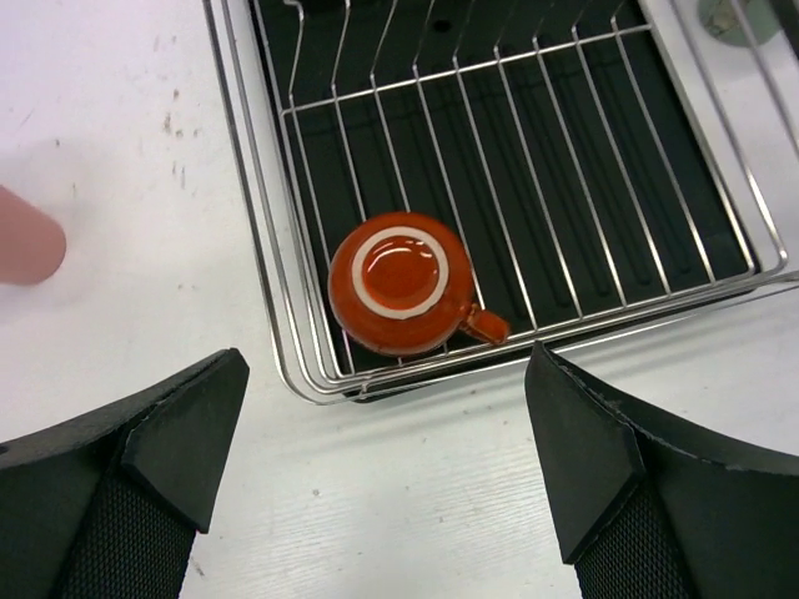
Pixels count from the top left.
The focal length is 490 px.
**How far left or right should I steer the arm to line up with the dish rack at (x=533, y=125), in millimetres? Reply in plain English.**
Maybe 107 mm to the right.

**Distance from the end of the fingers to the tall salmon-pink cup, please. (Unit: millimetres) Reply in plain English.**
The gap is 338 mm.

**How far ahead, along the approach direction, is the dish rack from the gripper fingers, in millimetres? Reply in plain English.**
Estimated 268 mm.

